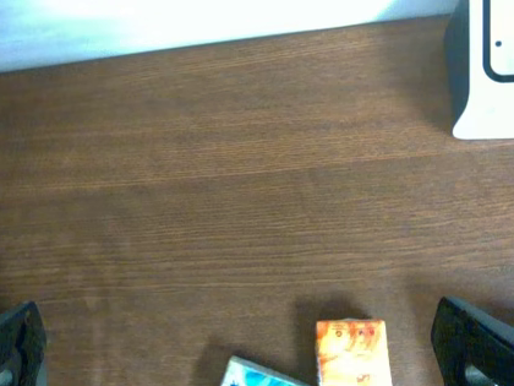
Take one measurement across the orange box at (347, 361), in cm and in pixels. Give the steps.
Physical size ≈ 5.4 cm
Opposite edges: (318, 363), (389, 359)
Size in pixels = sqrt((389 - 318)^2 + (363 - 359)^2) = 71 px
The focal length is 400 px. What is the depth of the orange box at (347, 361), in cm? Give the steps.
Distance from the camera = focal length * physical size / size in pixels = 400 * 5.4 / 71 = 30.4 cm
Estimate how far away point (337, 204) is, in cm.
36.6
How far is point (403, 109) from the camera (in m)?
0.384
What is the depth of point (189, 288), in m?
0.360
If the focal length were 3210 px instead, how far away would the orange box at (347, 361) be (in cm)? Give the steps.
Distance from the camera = focal length * physical size / size in pixels = 3210 * 5.4 / 71 = 244.1 cm
